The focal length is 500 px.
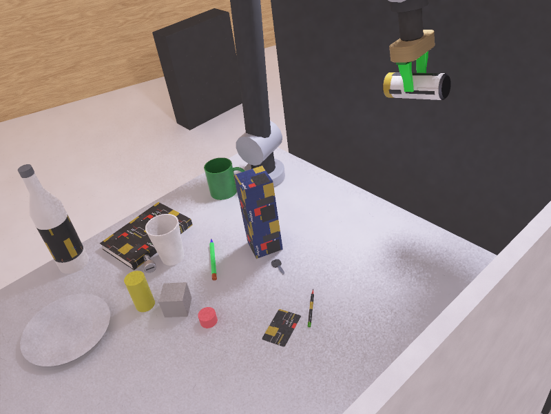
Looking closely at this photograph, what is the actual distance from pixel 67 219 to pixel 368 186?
87.7 cm

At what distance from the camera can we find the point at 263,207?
45.39 inches

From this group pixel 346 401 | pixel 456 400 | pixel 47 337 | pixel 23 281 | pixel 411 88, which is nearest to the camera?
pixel 456 400

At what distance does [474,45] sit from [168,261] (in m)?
0.86

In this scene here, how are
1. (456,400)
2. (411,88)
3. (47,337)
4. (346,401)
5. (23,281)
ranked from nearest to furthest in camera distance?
(456,400) → (346,401) → (411,88) → (47,337) → (23,281)

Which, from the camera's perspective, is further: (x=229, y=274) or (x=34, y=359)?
(x=229, y=274)

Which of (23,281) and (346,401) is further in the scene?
(23,281)

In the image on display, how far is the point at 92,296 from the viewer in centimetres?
118.4

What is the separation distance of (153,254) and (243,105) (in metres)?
0.46

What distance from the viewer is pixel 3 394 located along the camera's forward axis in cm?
102.1

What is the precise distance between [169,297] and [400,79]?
2.240 ft

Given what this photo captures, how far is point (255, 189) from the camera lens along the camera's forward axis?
1.12 m

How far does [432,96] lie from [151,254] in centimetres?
77.4

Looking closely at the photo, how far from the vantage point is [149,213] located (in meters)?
1.40

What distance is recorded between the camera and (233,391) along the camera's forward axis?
965 millimetres

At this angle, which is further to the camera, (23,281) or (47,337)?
(23,281)

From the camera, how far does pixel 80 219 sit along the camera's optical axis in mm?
2504

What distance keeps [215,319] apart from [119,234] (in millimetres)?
417

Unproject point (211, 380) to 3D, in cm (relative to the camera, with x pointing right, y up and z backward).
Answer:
(-12.7, -34.2, -99.0)

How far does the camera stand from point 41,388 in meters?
1.02

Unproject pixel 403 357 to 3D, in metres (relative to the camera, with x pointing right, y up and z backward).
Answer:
(0.119, -0.139, -0.463)

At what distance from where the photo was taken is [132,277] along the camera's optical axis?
111.1 cm

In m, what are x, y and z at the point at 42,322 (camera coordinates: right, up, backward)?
(-0.533, -0.264, -1.146)
